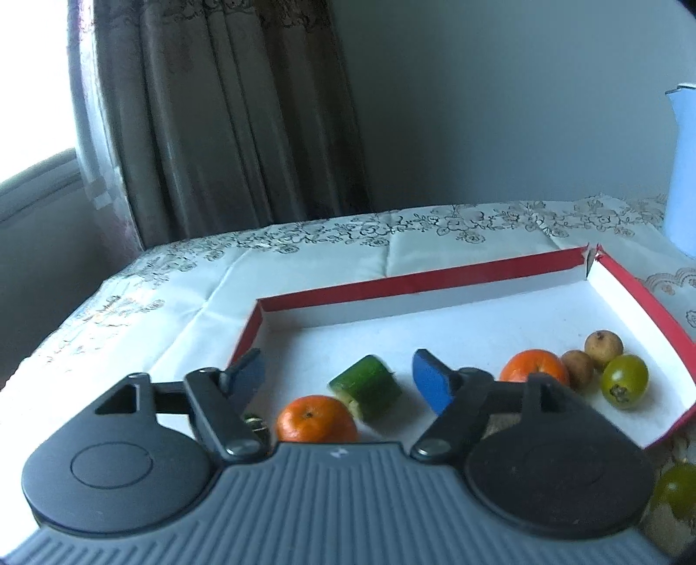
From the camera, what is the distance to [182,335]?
298mm

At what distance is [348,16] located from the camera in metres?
0.881

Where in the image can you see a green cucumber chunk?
(367, 388)

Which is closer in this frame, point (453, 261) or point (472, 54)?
point (453, 261)

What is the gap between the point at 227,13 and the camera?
1.925 ft

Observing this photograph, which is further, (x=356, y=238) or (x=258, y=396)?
(x=356, y=238)

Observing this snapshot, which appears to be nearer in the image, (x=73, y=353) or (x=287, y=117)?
(x=73, y=353)

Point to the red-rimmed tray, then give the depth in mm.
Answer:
(418, 277), 261 mm

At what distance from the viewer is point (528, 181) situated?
0.866m

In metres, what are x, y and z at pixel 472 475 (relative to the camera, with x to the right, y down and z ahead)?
(0.025, 0.038, 0.049)

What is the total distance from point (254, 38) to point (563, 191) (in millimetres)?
1001

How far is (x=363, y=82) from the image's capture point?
1.003 meters

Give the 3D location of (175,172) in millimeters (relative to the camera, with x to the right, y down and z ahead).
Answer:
(-342, -215, 591)

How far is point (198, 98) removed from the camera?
61.4 centimetres

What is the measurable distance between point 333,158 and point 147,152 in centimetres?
67.3

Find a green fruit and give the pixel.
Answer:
(624,380)

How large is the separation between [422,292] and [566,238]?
0.228 metres

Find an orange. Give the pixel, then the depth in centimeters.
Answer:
[316, 418], 15.0 centimeters

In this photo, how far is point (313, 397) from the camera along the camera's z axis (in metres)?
0.163

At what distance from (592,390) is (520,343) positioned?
68 millimetres

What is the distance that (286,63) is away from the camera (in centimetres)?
86.9
